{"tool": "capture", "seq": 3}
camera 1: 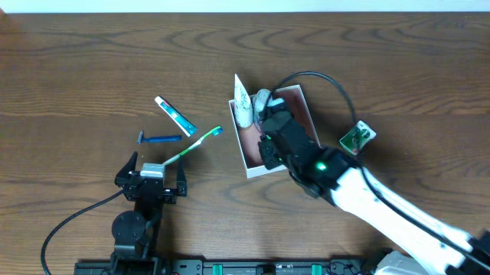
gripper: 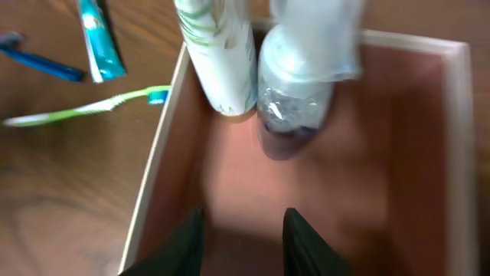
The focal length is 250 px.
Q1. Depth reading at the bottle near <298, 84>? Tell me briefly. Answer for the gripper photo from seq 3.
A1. Approximately 126 mm.

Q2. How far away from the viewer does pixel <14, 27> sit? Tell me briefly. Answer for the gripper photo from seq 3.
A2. About 309 mm.

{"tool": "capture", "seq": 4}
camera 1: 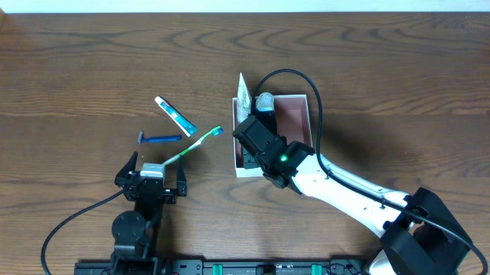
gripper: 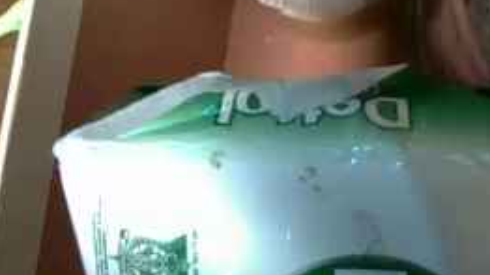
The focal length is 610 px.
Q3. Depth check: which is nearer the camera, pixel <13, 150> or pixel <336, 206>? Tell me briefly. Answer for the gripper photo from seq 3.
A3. Should be pixel <336, 206>.

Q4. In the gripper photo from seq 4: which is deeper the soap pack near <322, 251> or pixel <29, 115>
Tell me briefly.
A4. Looks like pixel <29, 115>.

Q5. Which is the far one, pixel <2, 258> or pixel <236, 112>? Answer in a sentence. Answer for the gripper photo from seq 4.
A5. The farther one is pixel <2, 258>.

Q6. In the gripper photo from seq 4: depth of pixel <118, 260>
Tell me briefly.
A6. 65 mm.

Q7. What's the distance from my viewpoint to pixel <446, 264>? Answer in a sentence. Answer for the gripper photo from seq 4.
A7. It's about 59 mm away.

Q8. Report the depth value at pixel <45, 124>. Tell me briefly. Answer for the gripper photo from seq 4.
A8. 105 mm from the camera.

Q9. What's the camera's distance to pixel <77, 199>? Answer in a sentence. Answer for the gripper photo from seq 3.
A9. The depth is 249 mm.

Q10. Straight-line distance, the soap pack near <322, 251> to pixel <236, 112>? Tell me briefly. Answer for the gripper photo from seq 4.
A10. Close to 18 mm.

